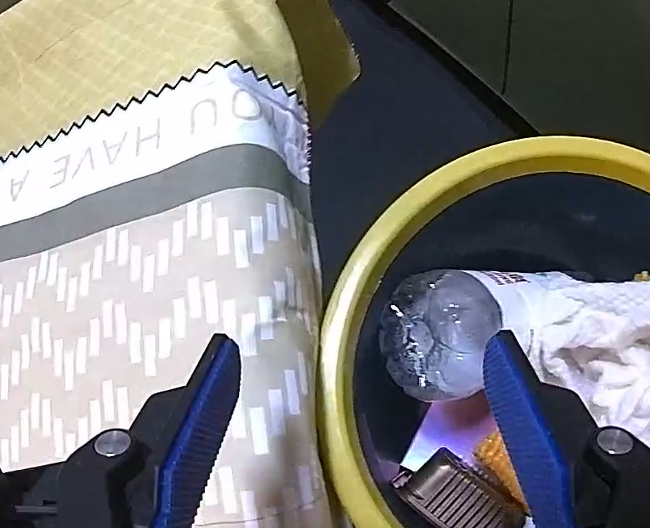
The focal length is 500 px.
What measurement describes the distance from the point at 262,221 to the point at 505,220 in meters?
0.13

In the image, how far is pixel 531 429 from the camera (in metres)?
0.09

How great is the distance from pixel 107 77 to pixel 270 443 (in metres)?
0.21

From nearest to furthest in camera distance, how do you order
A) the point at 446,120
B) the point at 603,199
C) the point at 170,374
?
the point at 170,374
the point at 603,199
the point at 446,120

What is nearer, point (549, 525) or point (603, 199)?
point (549, 525)

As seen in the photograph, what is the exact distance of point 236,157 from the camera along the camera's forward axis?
0.21m

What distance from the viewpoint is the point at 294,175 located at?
237mm

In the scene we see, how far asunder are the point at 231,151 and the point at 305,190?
0.158ft

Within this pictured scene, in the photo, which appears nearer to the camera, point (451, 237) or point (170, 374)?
point (170, 374)

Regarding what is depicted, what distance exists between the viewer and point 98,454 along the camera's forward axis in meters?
0.07

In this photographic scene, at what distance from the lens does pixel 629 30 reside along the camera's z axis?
0.51 meters

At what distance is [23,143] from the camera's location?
0.814 ft

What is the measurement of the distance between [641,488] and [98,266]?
20.8 centimetres

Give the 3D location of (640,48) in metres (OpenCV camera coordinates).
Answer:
(0.418, -0.281, 0.516)

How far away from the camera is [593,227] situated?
0.24 metres

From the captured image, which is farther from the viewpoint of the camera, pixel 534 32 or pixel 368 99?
pixel 368 99

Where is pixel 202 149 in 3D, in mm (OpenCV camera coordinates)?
(-55, -50, 213)

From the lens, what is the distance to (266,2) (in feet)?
0.84

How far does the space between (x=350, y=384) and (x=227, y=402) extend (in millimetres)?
111

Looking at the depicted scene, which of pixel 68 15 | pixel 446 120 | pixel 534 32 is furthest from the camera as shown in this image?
pixel 446 120

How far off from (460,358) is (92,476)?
16.6cm

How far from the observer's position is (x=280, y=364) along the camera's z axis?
175 mm

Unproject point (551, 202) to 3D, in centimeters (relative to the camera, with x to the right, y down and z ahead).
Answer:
(12.0, -3.2, 24.3)
